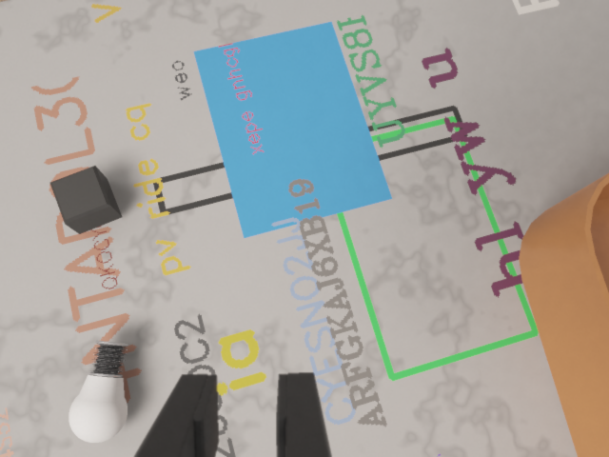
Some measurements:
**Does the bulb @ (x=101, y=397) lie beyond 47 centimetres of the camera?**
No

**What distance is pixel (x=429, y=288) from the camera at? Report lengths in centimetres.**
The depth is 25.4 centimetres.

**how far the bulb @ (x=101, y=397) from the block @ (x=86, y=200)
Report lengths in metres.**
0.083 metres

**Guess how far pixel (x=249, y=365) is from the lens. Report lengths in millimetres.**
That's 241 millimetres.

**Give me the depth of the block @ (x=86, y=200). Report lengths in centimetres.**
That's 23.5 centimetres.

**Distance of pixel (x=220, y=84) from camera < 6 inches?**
No

